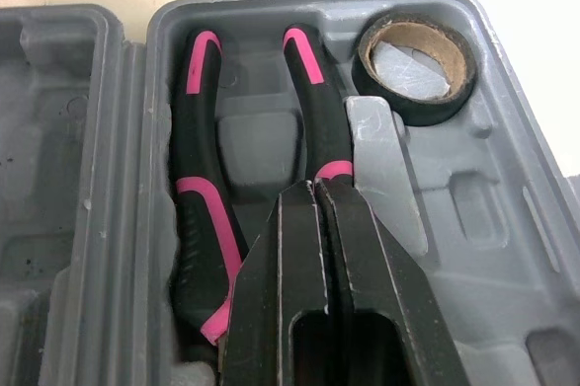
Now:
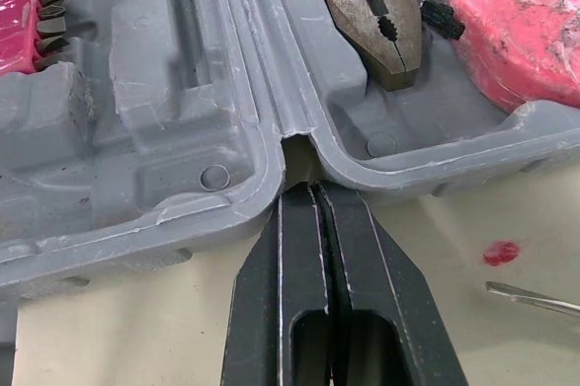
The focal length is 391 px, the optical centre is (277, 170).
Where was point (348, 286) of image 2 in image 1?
on the gripper
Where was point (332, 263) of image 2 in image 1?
on the gripper
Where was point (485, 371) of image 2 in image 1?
out of view
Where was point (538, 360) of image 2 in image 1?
out of view
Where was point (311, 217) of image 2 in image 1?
on the gripper
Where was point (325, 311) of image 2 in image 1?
on the gripper
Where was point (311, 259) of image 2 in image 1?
on the gripper
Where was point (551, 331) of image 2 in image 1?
out of view
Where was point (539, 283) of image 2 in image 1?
out of view
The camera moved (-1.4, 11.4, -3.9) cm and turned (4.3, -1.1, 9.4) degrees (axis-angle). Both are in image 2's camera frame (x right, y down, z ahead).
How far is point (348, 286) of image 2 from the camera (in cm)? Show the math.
Same point in image 1: it moves with the camera, so can't triangulate
Estimated depth: about 6.0 cm
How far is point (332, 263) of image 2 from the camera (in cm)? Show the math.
Same point in image 1: it moves with the camera, so can't triangulate
Estimated depth: about 6.7 cm
